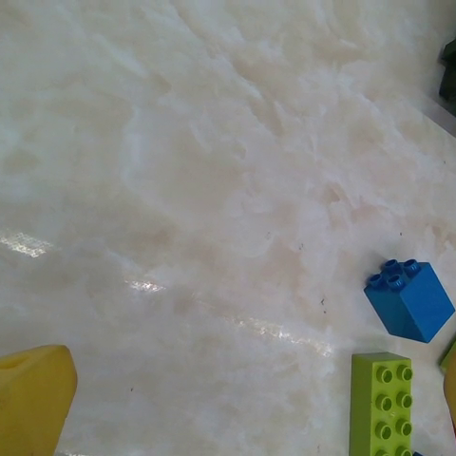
The planar move that aligns the end effector with the lime brick at x=382, y=404 is 2.8 inches right and 4.5 inches down.
Measured left/right from the fingertips, the blue brick at x=408, y=296 sits 3.5 inches right.
Along where the gripper points, the separation between its tips and the lime brick at x=382, y=404 is 3.2 inches.
The blue brick at x=408, y=296 appears at a camera distance of 8.7 inches.
